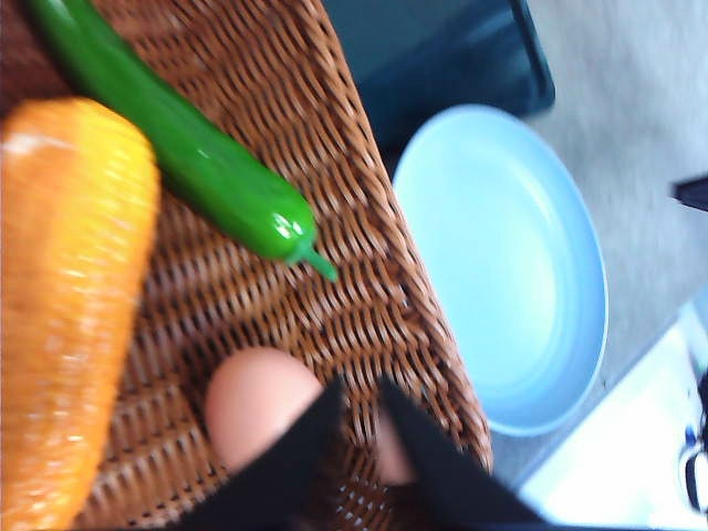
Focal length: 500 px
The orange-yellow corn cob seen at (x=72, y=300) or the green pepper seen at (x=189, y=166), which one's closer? orange-yellow corn cob
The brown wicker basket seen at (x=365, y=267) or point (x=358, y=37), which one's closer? brown wicker basket seen at (x=365, y=267)
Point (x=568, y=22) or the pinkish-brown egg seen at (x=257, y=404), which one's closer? pinkish-brown egg seen at (x=257, y=404)
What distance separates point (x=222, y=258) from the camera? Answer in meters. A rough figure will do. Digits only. 0.22
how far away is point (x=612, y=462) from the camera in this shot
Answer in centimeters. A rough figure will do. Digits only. 37
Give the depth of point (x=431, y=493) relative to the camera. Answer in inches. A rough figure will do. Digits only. 3
